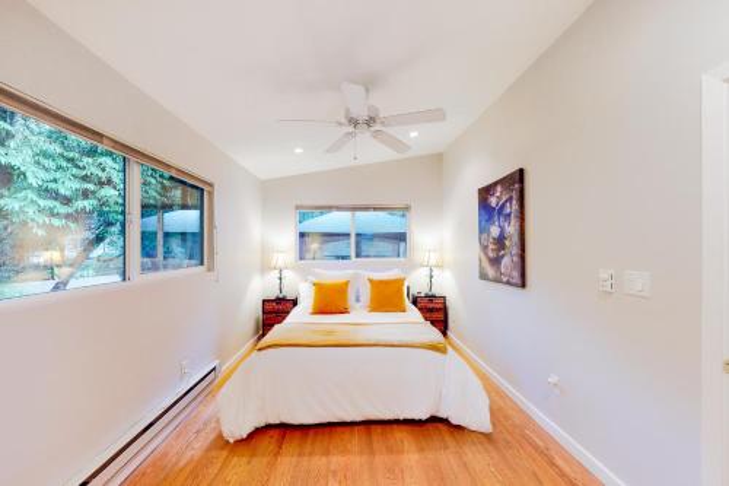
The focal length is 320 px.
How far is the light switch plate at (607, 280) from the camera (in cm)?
176.6
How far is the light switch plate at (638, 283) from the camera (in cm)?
158.7
